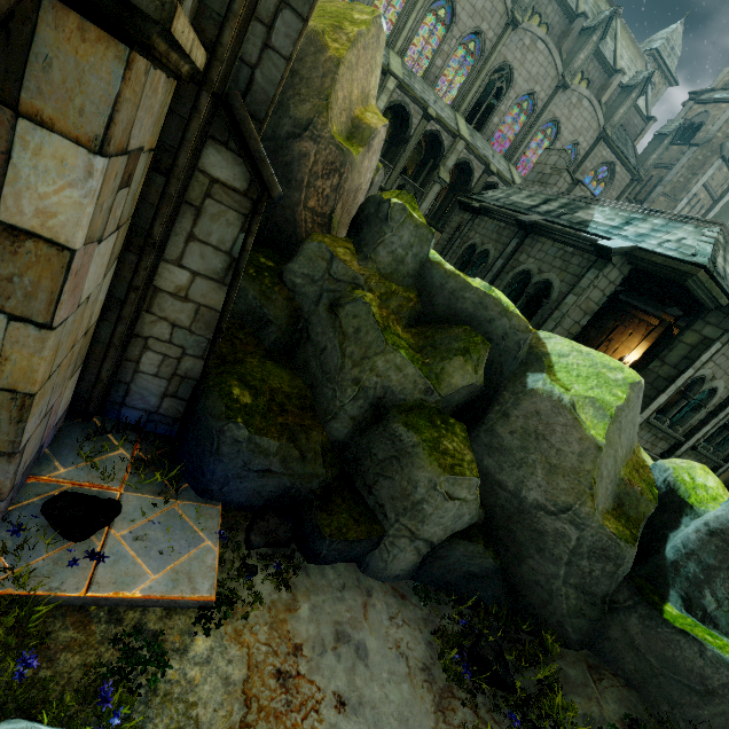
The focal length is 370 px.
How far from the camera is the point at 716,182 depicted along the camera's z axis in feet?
110

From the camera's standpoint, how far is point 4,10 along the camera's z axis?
1600 mm

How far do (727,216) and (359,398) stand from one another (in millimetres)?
50973

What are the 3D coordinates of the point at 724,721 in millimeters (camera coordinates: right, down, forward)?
(3898, 3865, 3952)

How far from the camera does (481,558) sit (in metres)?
5.33

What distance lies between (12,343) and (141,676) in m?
2.95

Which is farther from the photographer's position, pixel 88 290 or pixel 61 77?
pixel 88 290

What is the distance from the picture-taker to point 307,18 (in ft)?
11.2

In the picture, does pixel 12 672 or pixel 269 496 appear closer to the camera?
pixel 12 672

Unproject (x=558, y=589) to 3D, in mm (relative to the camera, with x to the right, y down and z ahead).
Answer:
(2672, 3104, 5035)

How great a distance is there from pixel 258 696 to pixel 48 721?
164cm

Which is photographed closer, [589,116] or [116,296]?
[116,296]

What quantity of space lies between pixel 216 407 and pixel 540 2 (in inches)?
1533

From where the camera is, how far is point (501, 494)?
542 centimetres

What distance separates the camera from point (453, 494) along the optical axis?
480cm

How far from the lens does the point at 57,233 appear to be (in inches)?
91.5

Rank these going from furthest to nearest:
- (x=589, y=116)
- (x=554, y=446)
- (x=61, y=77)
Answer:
(x=589, y=116) → (x=554, y=446) → (x=61, y=77)

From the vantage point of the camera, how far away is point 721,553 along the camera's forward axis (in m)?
4.81

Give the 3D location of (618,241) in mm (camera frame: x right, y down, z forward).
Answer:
(7336, -3551, 10618)

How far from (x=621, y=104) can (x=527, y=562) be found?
38.3 m

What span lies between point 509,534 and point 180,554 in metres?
4.35

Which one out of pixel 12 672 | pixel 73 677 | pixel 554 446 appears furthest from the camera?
pixel 554 446

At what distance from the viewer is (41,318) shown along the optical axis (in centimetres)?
255
